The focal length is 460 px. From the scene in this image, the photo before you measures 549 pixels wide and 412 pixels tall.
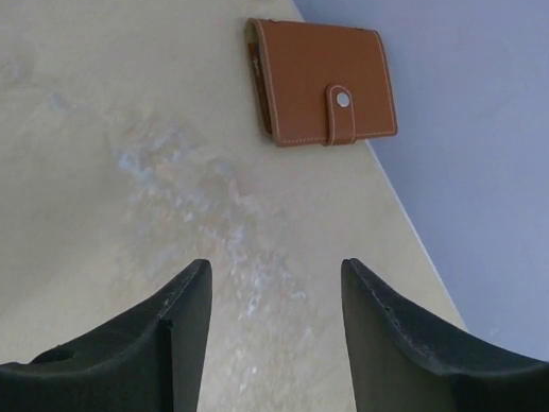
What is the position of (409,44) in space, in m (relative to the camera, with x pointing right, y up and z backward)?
(0.087, 0.104, -0.299)

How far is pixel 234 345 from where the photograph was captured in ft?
0.866

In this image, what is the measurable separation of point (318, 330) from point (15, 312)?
0.569 feet

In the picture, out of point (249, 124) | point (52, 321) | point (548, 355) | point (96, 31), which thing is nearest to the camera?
point (52, 321)

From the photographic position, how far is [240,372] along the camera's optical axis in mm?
264

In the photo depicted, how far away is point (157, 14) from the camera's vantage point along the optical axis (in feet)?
0.861

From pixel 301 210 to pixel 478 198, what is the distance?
12.4 centimetres

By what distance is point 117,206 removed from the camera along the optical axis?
23.9cm

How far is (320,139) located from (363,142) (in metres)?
0.054

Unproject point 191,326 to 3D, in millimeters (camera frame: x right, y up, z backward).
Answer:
(-20, -30, -113)

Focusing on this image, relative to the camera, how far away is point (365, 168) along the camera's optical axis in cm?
33.4

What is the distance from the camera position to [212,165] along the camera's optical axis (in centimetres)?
27.0

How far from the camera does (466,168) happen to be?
30.8 cm

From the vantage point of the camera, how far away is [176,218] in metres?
0.255

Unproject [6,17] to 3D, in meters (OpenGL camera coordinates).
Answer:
(-0.127, 0.089, -0.222)

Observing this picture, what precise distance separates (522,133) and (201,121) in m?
0.189

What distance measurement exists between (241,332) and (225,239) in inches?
2.18

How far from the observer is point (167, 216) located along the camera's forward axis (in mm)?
252

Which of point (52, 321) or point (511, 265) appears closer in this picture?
point (52, 321)

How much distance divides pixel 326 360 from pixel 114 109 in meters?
0.199

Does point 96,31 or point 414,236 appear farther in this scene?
point 414,236

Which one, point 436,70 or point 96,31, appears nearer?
point 96,31

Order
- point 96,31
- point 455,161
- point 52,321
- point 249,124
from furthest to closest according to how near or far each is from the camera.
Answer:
point 455,161, point 249,124, point 96,31, point 52,321
